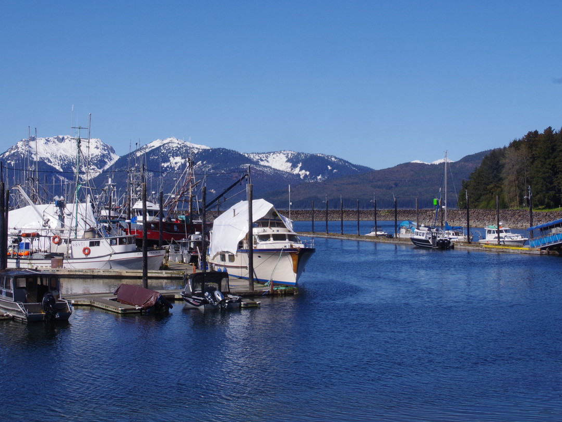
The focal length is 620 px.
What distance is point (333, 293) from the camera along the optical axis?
46.7 m

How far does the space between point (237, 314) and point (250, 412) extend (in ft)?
51.4

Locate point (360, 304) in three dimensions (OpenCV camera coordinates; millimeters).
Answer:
(5345, 6280, 41528)

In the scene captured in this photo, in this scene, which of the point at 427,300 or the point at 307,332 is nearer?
the point at 307,332

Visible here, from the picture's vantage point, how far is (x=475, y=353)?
27574mm

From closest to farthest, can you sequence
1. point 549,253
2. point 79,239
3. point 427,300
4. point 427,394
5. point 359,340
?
1. point 427,394
2. point 359,340
3. point 427,300
4. point 79,239
5. point 549,253

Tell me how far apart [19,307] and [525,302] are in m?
31.8

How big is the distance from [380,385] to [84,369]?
1185cm

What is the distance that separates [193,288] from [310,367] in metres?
13.9

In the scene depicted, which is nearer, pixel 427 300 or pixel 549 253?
pixel 427 300

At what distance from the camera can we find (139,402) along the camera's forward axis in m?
21.1

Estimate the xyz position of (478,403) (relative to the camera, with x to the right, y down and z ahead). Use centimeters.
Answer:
(669, 650, 2084)

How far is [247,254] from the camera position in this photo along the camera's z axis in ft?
153

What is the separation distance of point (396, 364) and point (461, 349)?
4.39 metres

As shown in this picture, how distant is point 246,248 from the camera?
4631 centimetres

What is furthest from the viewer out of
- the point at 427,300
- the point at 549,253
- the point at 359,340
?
the point at 549,253

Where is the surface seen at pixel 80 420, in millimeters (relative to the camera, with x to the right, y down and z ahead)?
(-6330, 6620, 19471)

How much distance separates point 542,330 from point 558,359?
6.11m

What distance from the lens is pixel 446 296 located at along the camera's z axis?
45.6 metres

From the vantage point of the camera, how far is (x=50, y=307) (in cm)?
3241

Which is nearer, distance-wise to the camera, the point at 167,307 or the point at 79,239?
the point at 167,307

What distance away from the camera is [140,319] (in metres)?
34.3

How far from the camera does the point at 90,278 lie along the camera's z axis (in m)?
53.2
